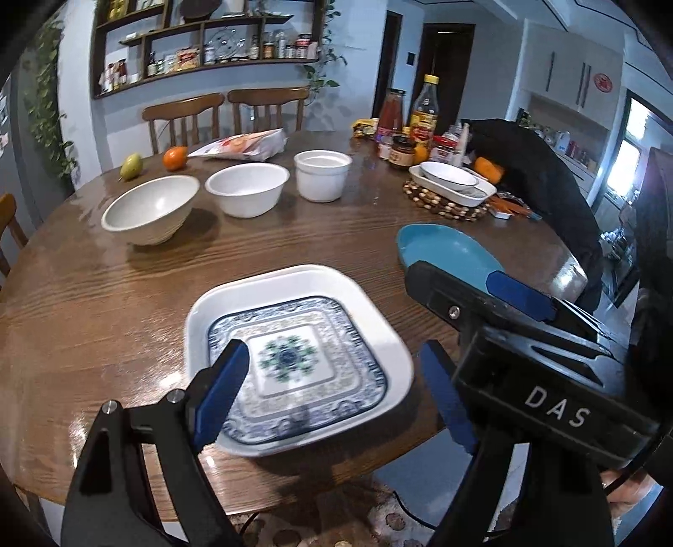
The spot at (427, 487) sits 603 millimeters from the camera.
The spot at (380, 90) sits 2648 millimeters from the camera.
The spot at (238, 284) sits 211 millimeters from the camera.
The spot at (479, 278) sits 273 millimeters from the camera.
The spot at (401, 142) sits 485 millimeters from the camera.
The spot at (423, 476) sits 633 millimeters from the camera.
